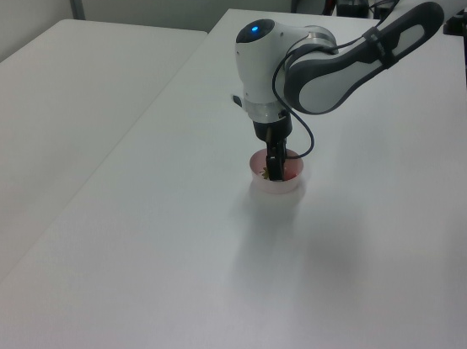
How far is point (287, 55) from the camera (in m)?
0.887
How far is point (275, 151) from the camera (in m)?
1.003
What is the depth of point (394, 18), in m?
0.768
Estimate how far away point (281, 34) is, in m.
0.866
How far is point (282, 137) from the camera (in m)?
0.993
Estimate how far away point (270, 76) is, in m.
0.893
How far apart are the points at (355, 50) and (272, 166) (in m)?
0.296
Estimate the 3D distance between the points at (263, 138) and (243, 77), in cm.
14.4
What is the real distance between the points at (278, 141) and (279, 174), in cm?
6.5
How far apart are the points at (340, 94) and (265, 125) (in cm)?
19.4
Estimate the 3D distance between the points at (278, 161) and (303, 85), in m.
0.218
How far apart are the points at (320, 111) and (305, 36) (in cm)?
13.7
